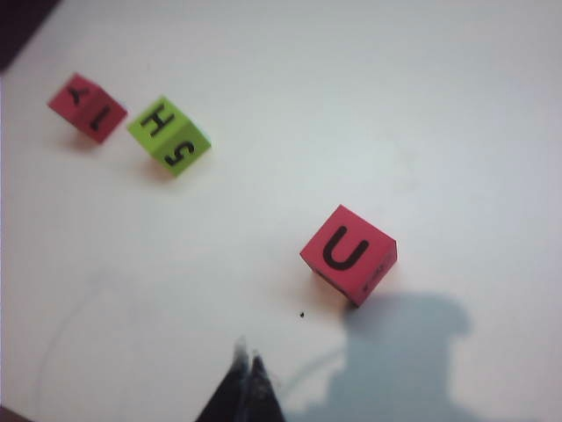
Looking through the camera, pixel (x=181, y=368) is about 33.6 cm away.
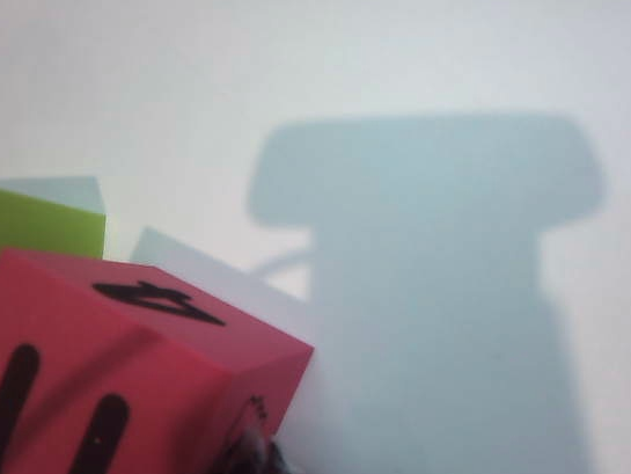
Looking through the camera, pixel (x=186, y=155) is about 14.2 cm away.
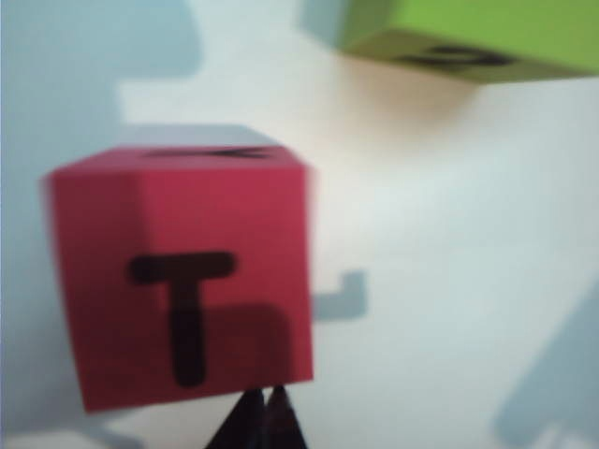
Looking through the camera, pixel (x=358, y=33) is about 10.6 cm away.
